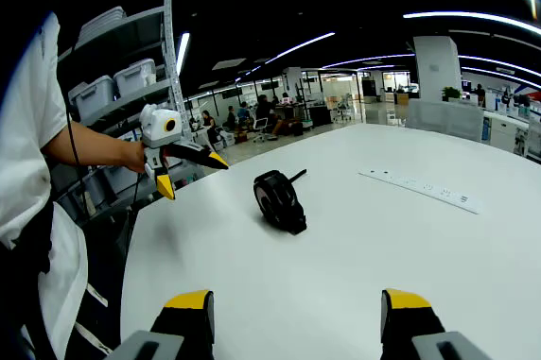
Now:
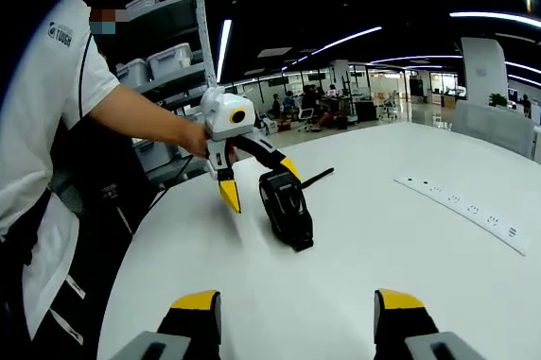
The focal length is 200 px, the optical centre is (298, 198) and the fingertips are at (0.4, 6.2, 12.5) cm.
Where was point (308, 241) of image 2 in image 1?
[303, 225]
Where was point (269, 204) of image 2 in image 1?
[266, 200]
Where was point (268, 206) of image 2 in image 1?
[264, 202]
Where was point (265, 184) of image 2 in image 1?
[262, 184]
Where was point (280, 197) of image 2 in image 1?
[277, 192]
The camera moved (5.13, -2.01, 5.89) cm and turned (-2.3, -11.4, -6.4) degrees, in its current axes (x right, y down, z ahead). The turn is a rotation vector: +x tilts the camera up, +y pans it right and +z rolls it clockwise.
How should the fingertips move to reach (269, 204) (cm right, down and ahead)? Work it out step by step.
Same point in image 1: (266, 200)
Lens distortion: small
With the camera's turn undone = (266, 200) rotated by (2.3, 11.4, 6.4) degrees = (306, 191)
Shift in x = 306 − 269 = 37 px
Pixels from centre = 306 − 298 = 8 px
Depth = (focal length × move right − pixels from centre × move ahead) / shift = (200 × 5.13 − 8 × 5.89) / 37 = (1026 − 47.12) / 37 = 978.88 / 37 = 26.5 cm
Right of the camera = (x − centre x) × depth / focal length = (269 − 298) × 26.5 / 200 = -3.8 cm
Down from the camera = (y − centre y) × depth / focal length = (204 − 198) × 26.5 / 200 = 0.8 cm
From the fingertips = (right, down, depth) − fingertips = (-3.8, 0.8, 26.5) − (0.4, 6.2, 12.5) = (-4.2, -5.4, 14.0) cm
Would the fingertips close on that exact spot? no
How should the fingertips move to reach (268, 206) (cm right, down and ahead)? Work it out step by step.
Same point in image 1: (264, 202)
Lens distortion: small
With the camera's turn undone = (264, 202) rotated by (2.3, 11.4, 6.4) degrees = (304, 192)
Shift in x = 304 − 268 = 36 px
Pixels from centre = 304 − 298 = 6 px
Depth = (focal length × move right − pixels from centre × move ahead) / shift = (200 × 5.13 − 6 × 5.89) / 36 = (1026 − 35.34) / 36 = 990.66 / 36 = 27.5 cm
Right of the camera ≈ -4.3 cm
Down from the camera ≈ 1.1 cm
From the fingertips = (right, down, depth) − fingertips = (-4.3, 1.1, 27.5) − (0.4, 6.2, 12.5) = (-4.7, -5.1, 15.0) cm
Would the fingertips close on that exact spot? no
